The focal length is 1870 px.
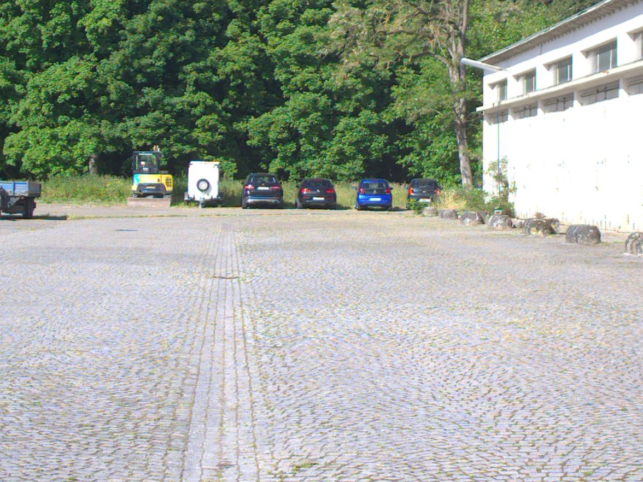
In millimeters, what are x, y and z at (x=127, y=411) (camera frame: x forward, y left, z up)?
(12135, 1261, -1100)

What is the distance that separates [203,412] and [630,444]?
2.99 metres

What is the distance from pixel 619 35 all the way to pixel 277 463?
38.8m

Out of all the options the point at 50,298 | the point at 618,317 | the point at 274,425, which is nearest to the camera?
the point at 274,425

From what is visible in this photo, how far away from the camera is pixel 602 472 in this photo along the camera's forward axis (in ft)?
31.6

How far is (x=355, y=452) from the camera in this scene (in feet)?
34.5

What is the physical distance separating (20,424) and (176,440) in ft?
3.38

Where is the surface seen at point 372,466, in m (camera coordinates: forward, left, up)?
(9.97, -0.27, -1.19)

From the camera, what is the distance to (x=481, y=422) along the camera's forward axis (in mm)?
11497

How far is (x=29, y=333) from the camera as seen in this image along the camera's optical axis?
692 inches

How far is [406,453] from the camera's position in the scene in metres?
10.4

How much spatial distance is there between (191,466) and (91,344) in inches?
265

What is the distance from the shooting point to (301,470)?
989 centimetres

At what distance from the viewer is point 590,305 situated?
21317 millimetres

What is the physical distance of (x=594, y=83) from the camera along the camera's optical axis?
49625mm

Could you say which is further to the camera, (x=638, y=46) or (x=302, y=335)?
(x=638, y=46)

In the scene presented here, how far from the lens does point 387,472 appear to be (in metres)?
9.75

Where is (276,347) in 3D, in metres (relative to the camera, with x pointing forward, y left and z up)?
(16.91, 0.40, -0.95)

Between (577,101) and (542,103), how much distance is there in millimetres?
5439

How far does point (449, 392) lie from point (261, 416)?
1.64 m

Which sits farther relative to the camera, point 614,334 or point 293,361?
point 614,334

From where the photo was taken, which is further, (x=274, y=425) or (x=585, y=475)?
(x=274, y=425)

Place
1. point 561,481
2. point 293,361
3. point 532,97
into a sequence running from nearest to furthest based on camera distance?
point 561,481, point 293,361, point 532,97
